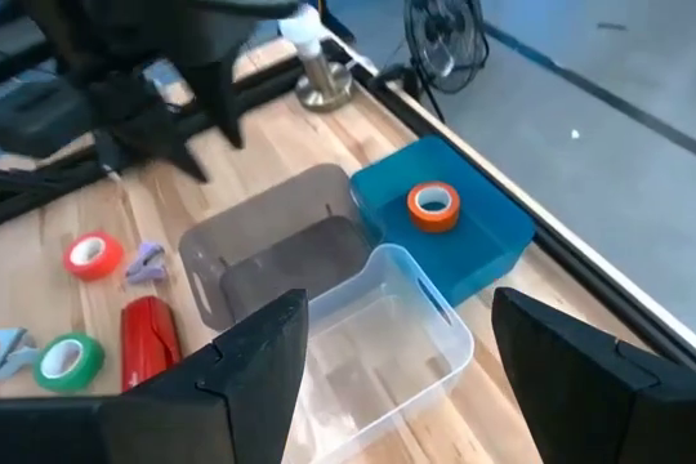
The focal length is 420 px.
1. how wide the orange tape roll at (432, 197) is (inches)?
Best guess: 2.4 inches.
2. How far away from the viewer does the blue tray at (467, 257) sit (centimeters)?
Close to 47.8 centimeters.
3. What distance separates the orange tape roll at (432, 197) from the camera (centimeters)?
Roughly 51.9 centimeters from the viewpoint.
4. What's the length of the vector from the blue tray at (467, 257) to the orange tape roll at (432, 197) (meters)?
Estimated: 0.089 meters.
